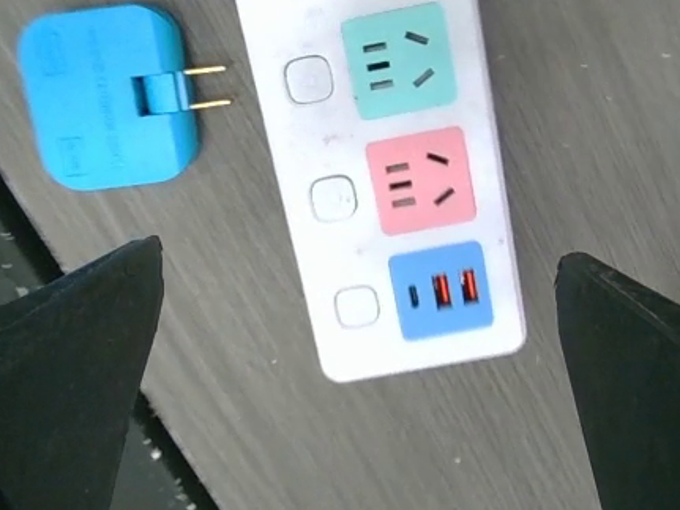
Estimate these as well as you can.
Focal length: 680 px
The blue plug is roughly 6.0 centimeters across.
